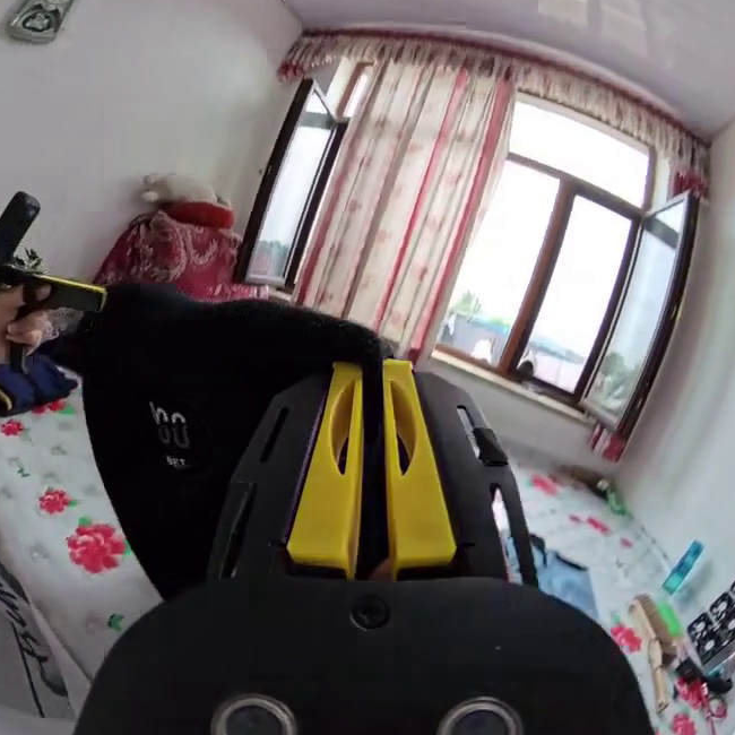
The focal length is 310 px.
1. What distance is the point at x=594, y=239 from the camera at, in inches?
84.5 in
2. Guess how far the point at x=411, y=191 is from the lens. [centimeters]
218.4 cm
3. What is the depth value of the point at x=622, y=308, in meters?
2.114 m
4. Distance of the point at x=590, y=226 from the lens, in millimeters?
2134 mm
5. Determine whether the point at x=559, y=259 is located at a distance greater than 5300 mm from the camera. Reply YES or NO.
NO
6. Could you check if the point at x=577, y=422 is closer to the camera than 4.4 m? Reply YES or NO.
YES
